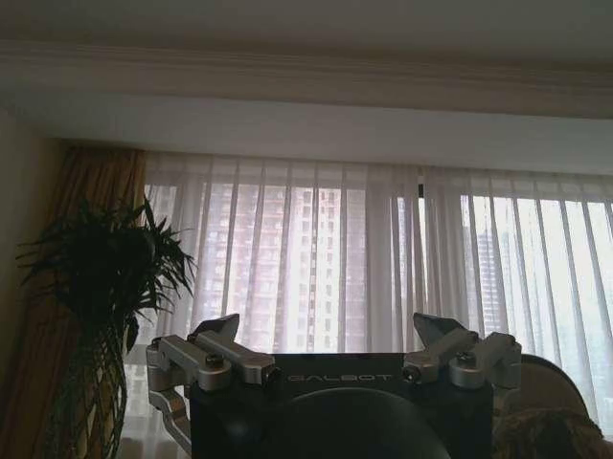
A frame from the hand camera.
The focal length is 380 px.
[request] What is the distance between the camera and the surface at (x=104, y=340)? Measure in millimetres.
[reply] The camera is 1671 millimetres from the surface at (x=104, y=340).
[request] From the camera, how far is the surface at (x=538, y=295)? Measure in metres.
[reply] The depth is 2.487 metres.
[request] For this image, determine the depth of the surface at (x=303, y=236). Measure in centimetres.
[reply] The camera is 252.1 centimetres from the surface at (x=303, y=236).
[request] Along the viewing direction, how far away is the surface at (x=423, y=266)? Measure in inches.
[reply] 99.1 inches, roughly.
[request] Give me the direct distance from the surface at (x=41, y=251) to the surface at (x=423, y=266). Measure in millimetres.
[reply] Around 2371 millimetres.
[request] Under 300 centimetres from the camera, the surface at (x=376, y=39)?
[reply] yes
